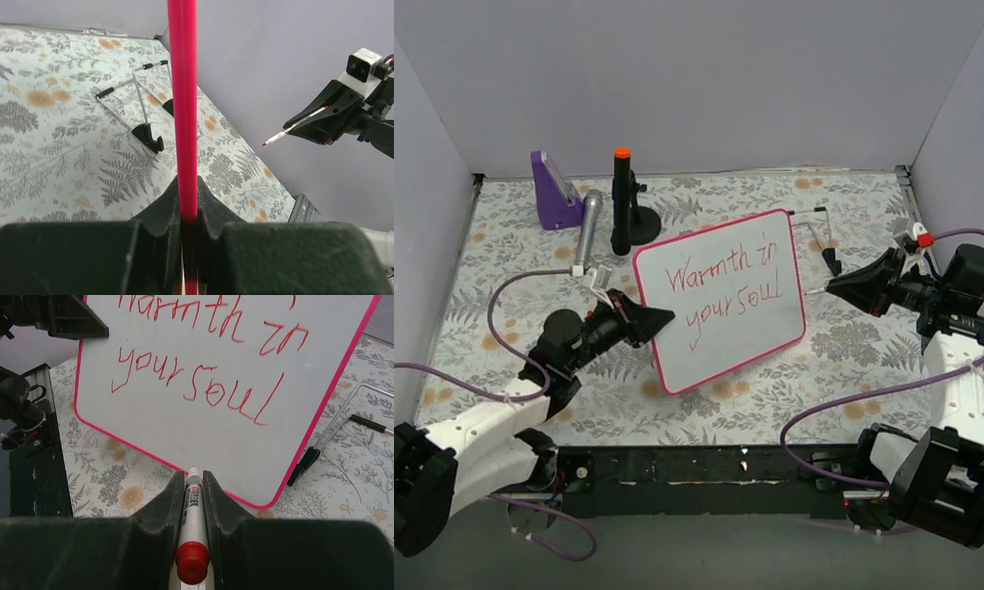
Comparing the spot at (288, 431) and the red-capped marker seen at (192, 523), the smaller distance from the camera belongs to the red-capped marker seen at (192, 523).
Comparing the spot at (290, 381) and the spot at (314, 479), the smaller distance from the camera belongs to the spot at (290, 381).
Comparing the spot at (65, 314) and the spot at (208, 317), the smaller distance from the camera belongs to the spot at (208, 317).
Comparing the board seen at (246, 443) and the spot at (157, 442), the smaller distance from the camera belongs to the board seen at (246, 443).
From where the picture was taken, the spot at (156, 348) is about 32.0 cm away.
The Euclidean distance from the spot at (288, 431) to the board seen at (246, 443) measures 5.0 cm.
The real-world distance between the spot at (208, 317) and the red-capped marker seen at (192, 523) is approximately 27.0 cm.
